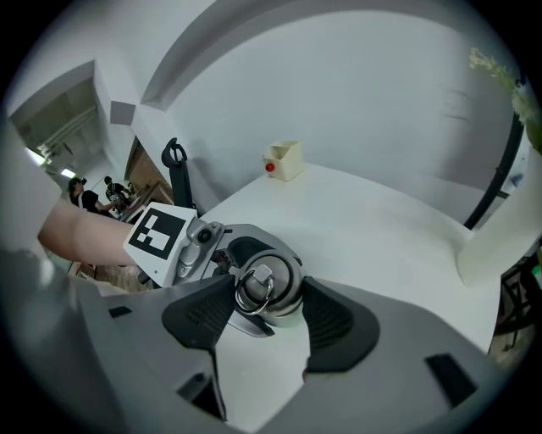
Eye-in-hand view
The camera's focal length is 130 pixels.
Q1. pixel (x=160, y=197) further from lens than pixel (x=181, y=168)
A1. yes

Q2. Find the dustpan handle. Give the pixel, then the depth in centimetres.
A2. No dustpan handle in view, so I can't say.

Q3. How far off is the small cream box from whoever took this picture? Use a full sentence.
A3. The estimated depth of the small cream box from the camera is 37.6 centimetres.

